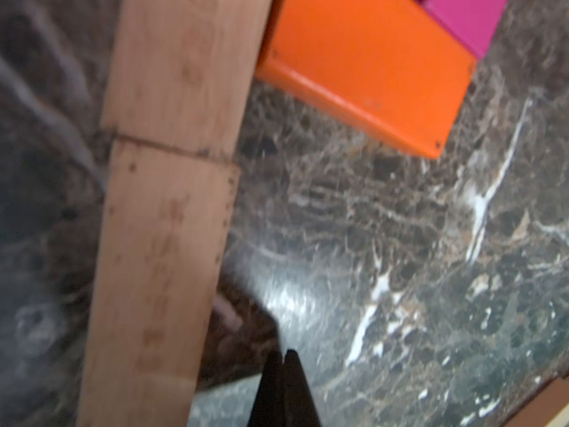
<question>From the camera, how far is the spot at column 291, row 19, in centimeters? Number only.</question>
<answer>5.7</answer>
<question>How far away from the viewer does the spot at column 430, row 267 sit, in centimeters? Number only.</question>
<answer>12.3</answer>
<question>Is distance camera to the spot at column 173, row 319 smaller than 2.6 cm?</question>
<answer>No</answer>
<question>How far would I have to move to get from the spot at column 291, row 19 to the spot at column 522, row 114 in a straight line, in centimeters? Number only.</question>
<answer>11.9</answer>
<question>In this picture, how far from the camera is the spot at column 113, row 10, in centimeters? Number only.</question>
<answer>5.6</answer>
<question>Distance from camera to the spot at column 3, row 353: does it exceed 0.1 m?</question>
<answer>No</answer>
